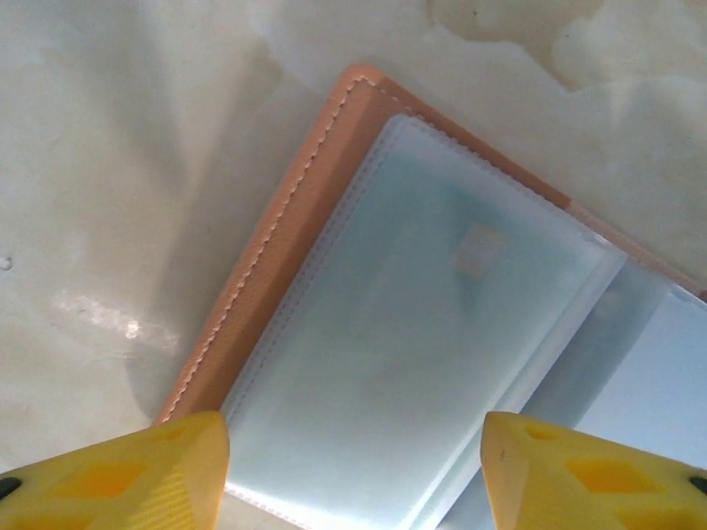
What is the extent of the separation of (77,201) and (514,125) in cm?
9.9

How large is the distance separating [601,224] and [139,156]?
0.108m

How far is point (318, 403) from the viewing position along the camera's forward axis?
103mm

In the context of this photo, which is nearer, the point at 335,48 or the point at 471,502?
the point at 335,48

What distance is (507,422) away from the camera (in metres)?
0.083

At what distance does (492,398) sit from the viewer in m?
0.104

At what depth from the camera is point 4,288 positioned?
3.86 inches

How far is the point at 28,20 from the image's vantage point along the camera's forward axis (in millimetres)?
87

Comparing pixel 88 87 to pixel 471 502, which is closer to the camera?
pixel 88 87

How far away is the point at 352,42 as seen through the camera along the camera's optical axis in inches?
3.61

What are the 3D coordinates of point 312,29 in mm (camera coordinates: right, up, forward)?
(-9, 51, 91)

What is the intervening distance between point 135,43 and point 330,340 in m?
0.075

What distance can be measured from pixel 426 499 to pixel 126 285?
9.2 cm

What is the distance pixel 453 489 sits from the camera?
0.362 ft

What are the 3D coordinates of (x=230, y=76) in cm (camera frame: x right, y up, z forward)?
(-2.6, 4.1, 9.2)

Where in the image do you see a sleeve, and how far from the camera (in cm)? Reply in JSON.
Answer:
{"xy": [420, 331], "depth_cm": 9.9}

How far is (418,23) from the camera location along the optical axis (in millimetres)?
92
